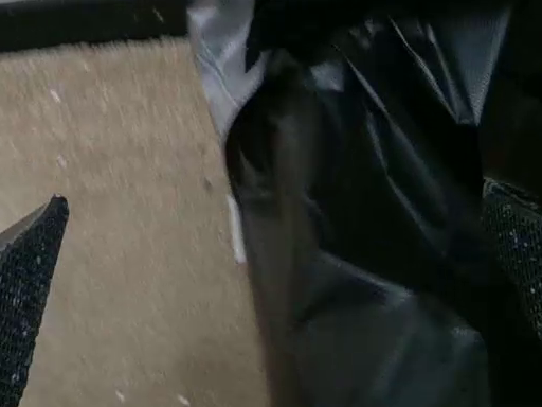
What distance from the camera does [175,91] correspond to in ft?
1.671

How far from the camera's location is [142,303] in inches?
16.66

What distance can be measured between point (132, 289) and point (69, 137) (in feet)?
0.451

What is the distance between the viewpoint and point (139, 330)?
415 mm

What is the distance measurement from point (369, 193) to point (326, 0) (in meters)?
0.048

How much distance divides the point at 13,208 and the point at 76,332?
0.362 feet

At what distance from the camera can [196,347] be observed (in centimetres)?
41.3

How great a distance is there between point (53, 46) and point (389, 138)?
0.455m

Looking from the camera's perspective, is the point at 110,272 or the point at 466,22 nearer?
the point at 466,22

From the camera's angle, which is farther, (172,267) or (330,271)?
(172,267)

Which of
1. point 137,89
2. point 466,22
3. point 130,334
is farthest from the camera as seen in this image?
point 137,89

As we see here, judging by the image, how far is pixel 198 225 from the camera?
454 mm

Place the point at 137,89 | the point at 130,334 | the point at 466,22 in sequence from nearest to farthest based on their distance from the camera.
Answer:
1. the point at 466,22
2. the point at 130,334
3. the point at 137,89

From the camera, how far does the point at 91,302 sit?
42.0 cm

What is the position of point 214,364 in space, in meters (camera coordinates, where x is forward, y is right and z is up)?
(0.409, -0.045, -0.094)

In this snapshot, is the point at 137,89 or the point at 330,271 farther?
the point at 137,89

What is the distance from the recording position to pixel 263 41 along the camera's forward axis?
6.94 inches

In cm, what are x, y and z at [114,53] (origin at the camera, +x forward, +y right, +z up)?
(52.3, -16.3, 11.7)

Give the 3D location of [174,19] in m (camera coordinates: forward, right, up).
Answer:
(0.530, -0.102, 0.145)

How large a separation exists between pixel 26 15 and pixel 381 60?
44.3cm

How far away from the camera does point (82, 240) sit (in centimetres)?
44.0

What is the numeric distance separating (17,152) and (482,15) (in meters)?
0.431

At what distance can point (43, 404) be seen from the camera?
38.7cm
